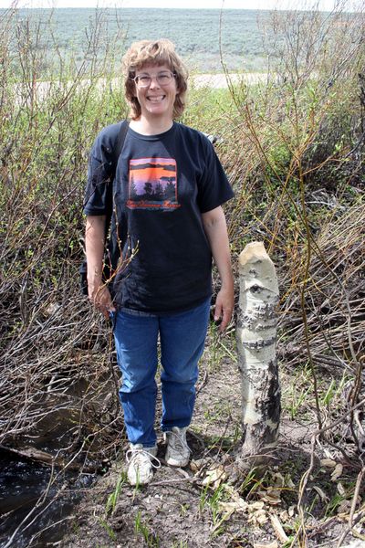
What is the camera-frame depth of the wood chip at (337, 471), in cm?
265.4
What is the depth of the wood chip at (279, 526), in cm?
237.1
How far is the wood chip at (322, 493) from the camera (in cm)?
253.0
